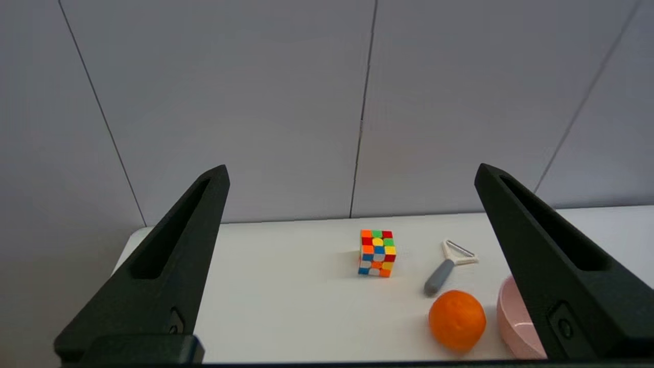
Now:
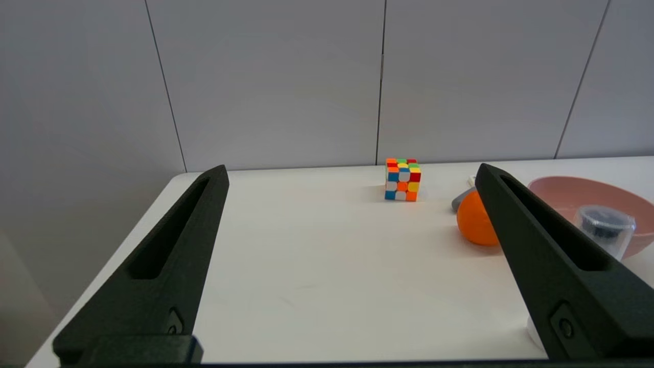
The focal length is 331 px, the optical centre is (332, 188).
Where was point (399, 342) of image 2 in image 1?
out of view
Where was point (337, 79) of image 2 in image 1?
[312, 141]
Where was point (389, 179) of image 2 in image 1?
[364, 258]
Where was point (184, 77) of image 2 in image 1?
[137, 138]
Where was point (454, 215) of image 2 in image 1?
[427, 302]
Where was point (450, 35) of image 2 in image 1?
[435, 102]
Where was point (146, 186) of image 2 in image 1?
[101, 238]
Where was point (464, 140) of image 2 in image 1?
[441, 195]
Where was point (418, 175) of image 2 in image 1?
[393, 256]
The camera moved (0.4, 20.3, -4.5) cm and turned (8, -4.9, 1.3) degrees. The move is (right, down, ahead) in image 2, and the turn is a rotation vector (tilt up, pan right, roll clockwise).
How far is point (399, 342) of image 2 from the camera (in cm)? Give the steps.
In image 1: out of view, so can't triangulate
Depth ≈ 33.6 cm
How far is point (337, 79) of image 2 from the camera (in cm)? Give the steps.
In image 1: (312, 141)
Lens distortion: small
With the camera's turn undone = (312, 141) rotated by (-8, 4.9, -1.3) degrees = (340, 188)
Disparity in y = 188 - 79 = 109 px
Pixels from centre = 188 - 188 = 0 px
Depth = (focal length · move down - pixels from centre · move ahead) / disparity = (331 · 20.3 - 0 · (-4.5)) / 109 = (6719.3 - 0) / 109 = 6719.3 / 109 = 61.6 cm
